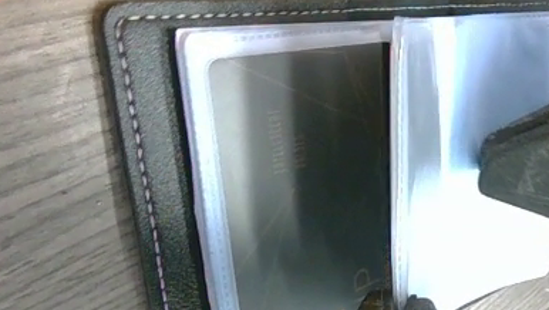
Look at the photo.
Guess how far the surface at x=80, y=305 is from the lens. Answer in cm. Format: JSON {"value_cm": 13.6}
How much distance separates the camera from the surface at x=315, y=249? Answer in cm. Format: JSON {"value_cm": 16.6}
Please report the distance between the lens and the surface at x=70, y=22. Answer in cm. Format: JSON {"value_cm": 12.8}
